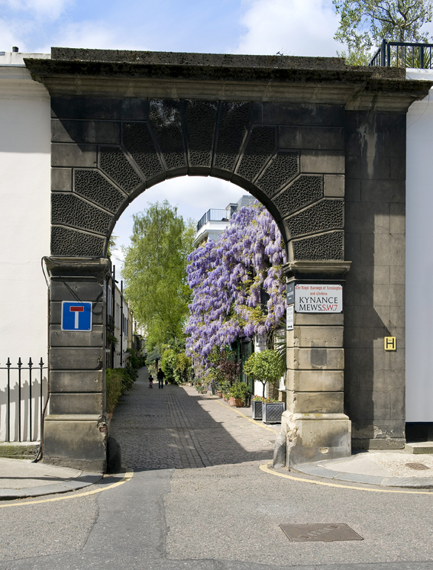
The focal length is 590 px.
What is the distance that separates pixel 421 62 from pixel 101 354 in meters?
8.26

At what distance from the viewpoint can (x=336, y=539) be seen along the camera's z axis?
6.11m

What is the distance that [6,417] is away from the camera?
32.7 ft

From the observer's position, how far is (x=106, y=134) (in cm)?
1022

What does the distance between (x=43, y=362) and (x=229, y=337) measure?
51.7 ft

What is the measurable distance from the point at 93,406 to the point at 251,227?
1452 cm

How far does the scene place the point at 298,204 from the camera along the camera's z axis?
1052 cm

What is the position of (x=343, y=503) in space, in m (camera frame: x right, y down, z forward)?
(1.63, 2.80, 7.61)

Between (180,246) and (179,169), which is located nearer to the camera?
(179,169)

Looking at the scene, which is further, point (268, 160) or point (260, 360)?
point (260, 360)

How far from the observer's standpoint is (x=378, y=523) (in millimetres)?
6648

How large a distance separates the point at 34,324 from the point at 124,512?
165 inches

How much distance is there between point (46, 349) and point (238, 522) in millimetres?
4940

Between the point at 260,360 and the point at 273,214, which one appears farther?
the point at 260,360

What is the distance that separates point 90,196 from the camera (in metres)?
10.1

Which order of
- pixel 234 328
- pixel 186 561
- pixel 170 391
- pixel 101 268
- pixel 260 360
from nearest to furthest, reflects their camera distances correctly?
pixel 186 561
pixel 101 268
pixel 260 360
pixel 234 328
pixel 170 391

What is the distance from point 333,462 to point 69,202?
20.4ft

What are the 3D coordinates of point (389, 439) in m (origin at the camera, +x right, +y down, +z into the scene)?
(3.11, 2.78, 10.69)

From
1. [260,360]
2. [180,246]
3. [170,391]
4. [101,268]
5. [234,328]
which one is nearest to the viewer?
[101,268]

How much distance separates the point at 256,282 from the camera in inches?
884

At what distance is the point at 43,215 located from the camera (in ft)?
33.6

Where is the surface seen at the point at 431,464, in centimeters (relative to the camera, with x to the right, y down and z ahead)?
(353, 294, 973)

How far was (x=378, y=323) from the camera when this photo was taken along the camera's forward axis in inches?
428
